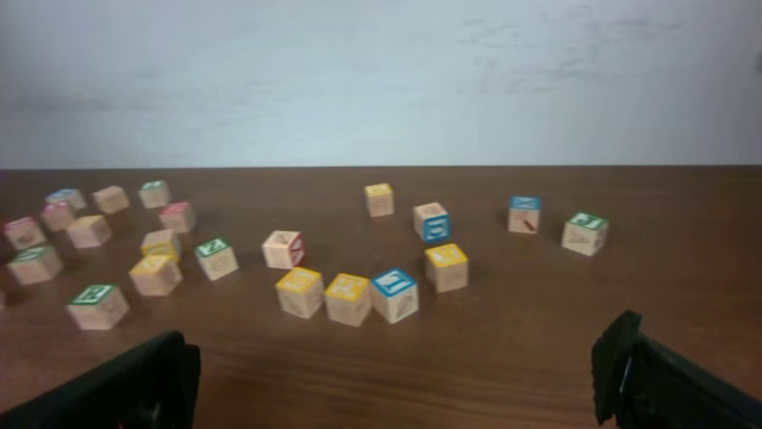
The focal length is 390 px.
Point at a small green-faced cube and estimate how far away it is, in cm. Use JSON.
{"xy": [216, 255], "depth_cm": 41.1}
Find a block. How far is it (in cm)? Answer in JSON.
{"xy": [99, 308], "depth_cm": 35.5}
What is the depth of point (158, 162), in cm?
74.3
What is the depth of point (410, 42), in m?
0.55
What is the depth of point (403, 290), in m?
0.33
